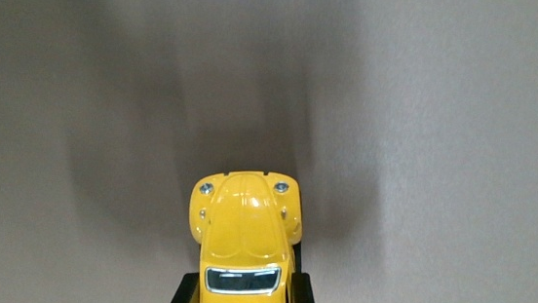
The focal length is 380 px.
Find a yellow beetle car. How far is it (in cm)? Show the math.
Location: (245, 212)
Edge pixels: (200, 278), (290, 278)
Size in pixels = 290 − 200 = 90 px
Physical size ≈ 3.3 cm
Depth = focal length × physical size / size in pixels = 380 × 3.3 / 90 = 13.9 cm
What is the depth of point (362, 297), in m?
0.169
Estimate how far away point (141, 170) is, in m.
0.167
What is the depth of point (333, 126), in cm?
15.7
